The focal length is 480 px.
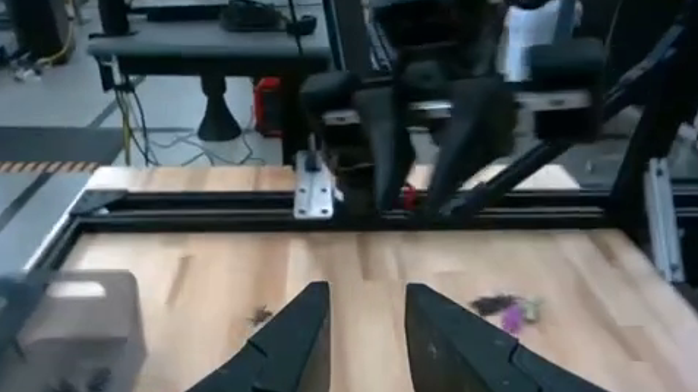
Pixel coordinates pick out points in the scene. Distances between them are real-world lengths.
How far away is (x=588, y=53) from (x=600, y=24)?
3.532m

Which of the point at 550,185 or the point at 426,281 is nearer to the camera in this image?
the point at 426,281

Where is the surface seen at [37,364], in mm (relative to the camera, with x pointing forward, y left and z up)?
(423, 295, -160)

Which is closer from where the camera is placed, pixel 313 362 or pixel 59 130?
pixel 313 362

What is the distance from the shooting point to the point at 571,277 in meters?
0.566

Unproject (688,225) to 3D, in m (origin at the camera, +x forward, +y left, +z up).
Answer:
(0.659, -0.460, -0.042)

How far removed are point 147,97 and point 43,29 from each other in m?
1.177

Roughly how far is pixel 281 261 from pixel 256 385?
517mm

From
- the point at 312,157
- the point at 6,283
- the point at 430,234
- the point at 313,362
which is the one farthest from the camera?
the point at 312,157

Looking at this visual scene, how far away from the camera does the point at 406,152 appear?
0.997 feet

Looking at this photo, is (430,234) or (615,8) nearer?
(430,234)

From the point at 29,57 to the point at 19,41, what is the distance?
0.127m

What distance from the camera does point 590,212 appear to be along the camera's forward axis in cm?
65.8

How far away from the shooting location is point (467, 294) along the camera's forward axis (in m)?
0.534

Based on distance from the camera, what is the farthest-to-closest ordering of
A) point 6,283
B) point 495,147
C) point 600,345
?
point 600,345 > point 6,283 > point 495,147

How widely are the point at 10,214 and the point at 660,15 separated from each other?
11.453ft

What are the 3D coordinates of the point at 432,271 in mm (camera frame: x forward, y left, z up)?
(566, -98, -90)

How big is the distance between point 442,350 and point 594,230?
65.2 cm

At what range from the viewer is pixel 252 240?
601mm

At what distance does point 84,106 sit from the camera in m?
3.089

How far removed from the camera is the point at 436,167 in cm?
26.6

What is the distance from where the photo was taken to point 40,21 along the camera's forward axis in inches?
139.00

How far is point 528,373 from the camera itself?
65 millimetres
